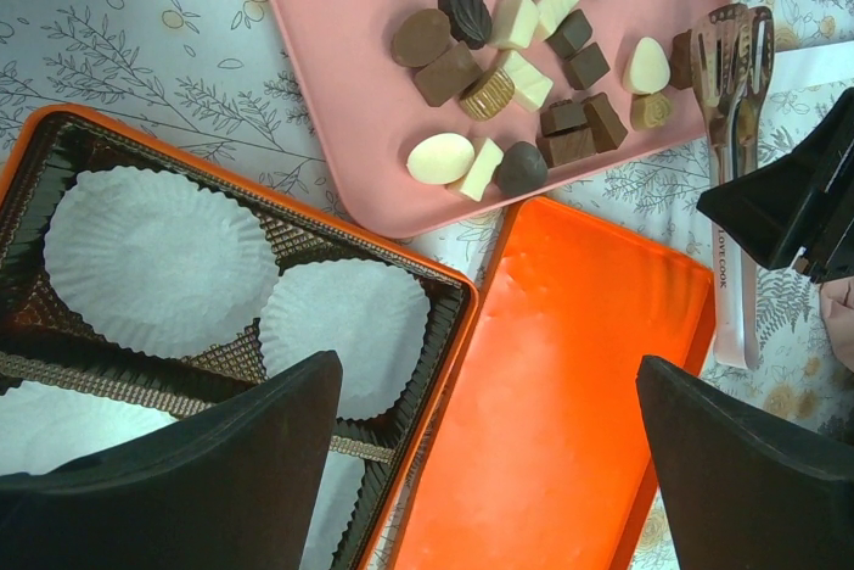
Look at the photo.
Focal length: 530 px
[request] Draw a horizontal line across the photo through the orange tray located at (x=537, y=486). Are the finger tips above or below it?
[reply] above
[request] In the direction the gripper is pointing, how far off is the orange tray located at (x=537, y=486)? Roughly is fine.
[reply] about 0.06 m
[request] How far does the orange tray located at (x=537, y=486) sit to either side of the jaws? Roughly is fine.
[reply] right 0.03 m
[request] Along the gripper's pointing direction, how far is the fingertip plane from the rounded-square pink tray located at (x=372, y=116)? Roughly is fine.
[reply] about 0.18 m
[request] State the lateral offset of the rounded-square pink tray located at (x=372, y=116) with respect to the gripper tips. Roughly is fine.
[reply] left 0.07 m
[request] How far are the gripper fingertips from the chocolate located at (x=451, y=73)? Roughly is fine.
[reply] about 0.20 m
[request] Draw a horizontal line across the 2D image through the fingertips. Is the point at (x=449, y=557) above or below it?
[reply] below
